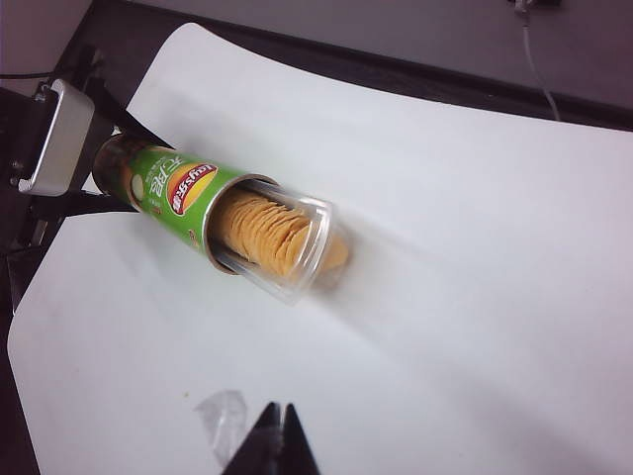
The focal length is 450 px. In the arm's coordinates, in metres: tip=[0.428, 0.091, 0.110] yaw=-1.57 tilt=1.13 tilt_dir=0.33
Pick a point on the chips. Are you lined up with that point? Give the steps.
Chips: pixel (268, 233)
Spot straight below the gripper: (494, 446)
Error right in the picture ≈ -0.099 m
Error up in the picture ≈ 0.114 m
Picture right, in the arm's axes = (cos(yaw), sin(yaw)) = (cos(-1.57), sin(-1.57)) = (0.001, -1.000)
Picture up, in the arm's axes = (-sin(yaw), cos(yaw)) = (1.000, 0.001)
Move = error right × picture right + error up × picture up = -0.099 × (0.001, -1.000) + 0.114 × (1.000, 0.001) = (0.114, 0.099) m
Goal = tip + move = (0.428, 0.091) + (0.114, 0.099) = (0.542, 0.190) m
Length of the move = √(0.114² + 0.099²) = 0.151 m
Lined up (within 0.02 m)? 0.151 ≥ 0.02, so no
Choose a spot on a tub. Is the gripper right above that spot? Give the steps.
Tub: pixel (173, 193)
Spot straight below the gripper: (494, 446)
Error right in the picture ≈ -0.174 m
Error up in the picture ≈ 0.157 m
Picture right, in the arm's axes = (cos(yaw), sin(yaw)) = (cos(-1.57), sin(-1.57)) = (0.001, -1.000)
Picture up, in the arm's axes = (-sin(yaw), cos(yaw)) = (1.000, 0.001)
Move = error right × picture right + error up × picture up = -0.174 × (0.001, -1.000) + 0.157 × (1.000, 0.001) = (0.157, 0.174) m
Goal = tip + move = (0.428, 0.091) + (0.157, 0.174) = (0.585, 0.265) m
Length of the move = √(0.157² + 0.174²) = 0.234 m
Lined up (within 0.02 m)? 0.234 ≥ 0.02, so no
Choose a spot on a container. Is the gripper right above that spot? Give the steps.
Container: pixel (288, 248)
Spot straight below the gripper: (494, 446)
Error right in the picture ≈ -0.086 m
Error up in the picture ≈ 0.102 m
Picture right, in the arm's axes = (cos(yaw), sin(yaw)) = (cos(-1.57), sin(-1.57)) = (0.001, -1.000)
Picture up, in the arm's axes = (-sin(yaw), cos(yaw)) = (1.000, 0.001)
Move = error right × picture right + error up × picture up = -0.086 × (0.001, -1.000) + 0.102 × (1.000, 0.001) = (0.102, 0.086) m
Goal = tip + move = (0.428, 0.091) + (0.102, 0.086) = (0.530, 0.177) m
Length of the move = √(0.102² + 0.086²) = 0.133 m
Lined up (within 0.02 m)? 0.133 ≥ 0.02, so no
